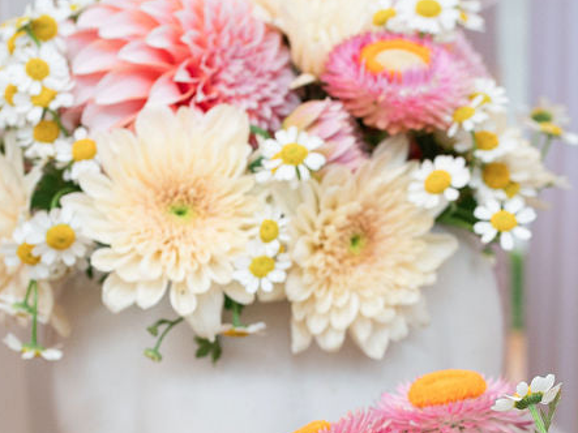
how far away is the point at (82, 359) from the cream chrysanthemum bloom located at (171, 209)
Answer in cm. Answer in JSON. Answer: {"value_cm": 9.1}
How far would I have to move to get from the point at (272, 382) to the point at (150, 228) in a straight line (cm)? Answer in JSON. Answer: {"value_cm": 7.9}
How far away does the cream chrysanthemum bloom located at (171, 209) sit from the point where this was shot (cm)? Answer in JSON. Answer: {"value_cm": 108.2}
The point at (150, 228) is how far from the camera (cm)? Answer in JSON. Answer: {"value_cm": 107.9}
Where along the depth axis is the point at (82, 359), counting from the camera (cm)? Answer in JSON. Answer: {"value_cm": 114.7}
